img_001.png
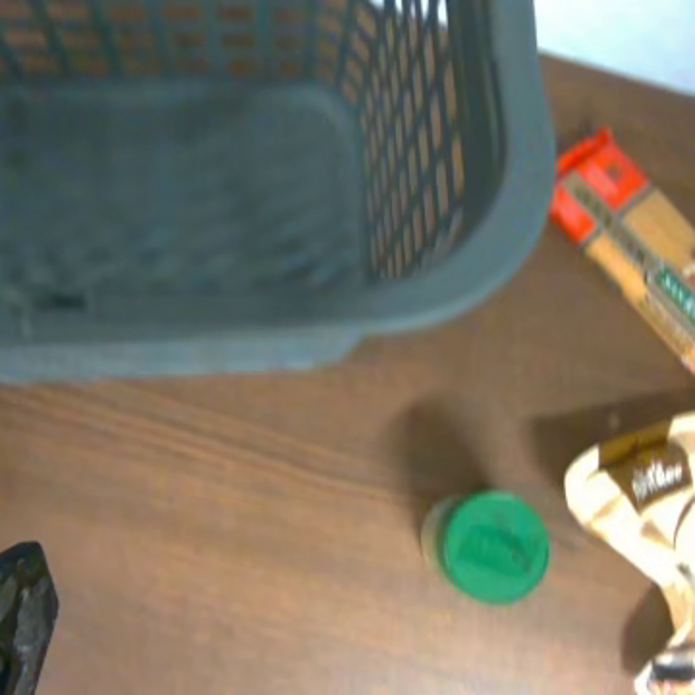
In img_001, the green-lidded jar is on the right.
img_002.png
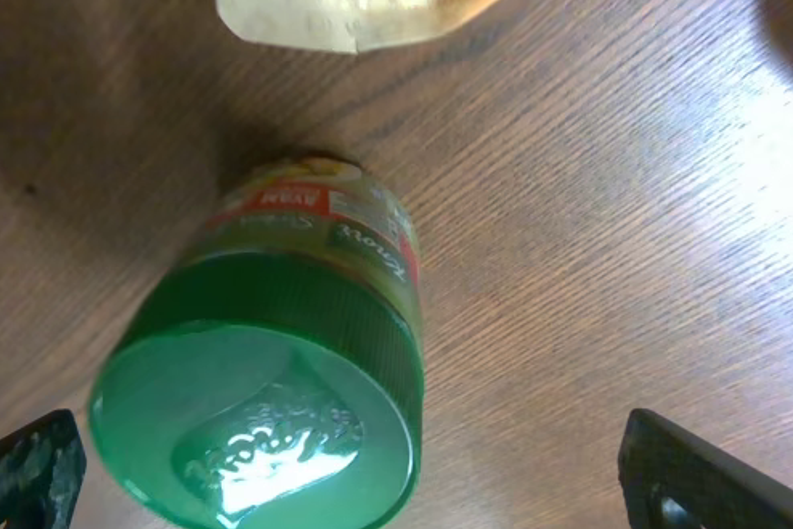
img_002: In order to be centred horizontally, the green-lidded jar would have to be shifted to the right.
